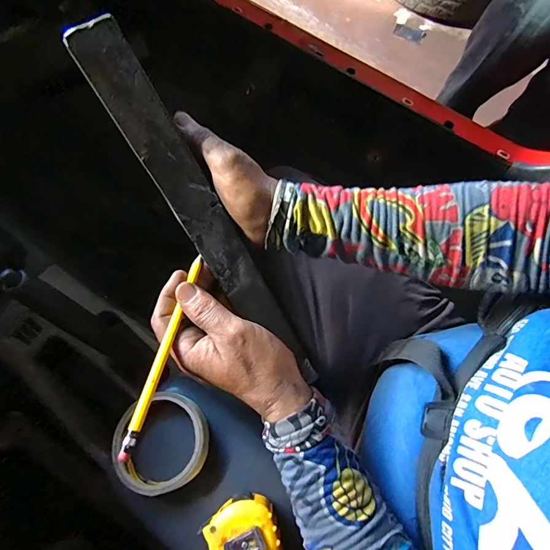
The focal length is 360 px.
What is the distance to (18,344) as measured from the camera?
0.480 metres

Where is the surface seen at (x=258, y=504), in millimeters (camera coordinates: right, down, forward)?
(-15, 199, 315)

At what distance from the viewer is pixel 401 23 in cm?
148.5

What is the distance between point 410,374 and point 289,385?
0.118 meters

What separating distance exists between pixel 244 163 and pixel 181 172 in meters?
0.051

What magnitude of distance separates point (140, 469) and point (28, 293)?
0.649ft

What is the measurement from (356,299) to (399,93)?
1.685 ft

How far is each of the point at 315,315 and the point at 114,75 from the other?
314 millimetres

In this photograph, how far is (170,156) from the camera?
288 mm

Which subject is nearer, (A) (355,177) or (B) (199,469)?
(B) (199,469)

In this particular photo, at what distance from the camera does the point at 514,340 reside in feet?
0.902

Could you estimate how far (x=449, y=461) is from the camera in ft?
0.807

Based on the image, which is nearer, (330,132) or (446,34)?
(330,132)

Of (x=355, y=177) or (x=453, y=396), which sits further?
(x=355, y=177)

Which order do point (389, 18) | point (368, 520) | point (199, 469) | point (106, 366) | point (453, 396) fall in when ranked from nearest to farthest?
point (368, 520), point (453, 396), point (199, 469), point (106, 366), point (389, 18)

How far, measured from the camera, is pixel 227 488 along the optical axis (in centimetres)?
34.8

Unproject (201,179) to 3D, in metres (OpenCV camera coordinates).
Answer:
(-0.061, -0.079, 0.300)

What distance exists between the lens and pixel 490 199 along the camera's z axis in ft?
0.881

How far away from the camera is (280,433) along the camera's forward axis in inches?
10.54

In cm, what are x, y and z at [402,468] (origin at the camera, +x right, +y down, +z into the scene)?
(10.4, 15.8, 29.4)

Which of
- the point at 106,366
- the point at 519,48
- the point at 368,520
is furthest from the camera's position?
the point at 519,48

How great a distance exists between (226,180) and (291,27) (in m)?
0.696

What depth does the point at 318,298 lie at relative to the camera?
0.447m
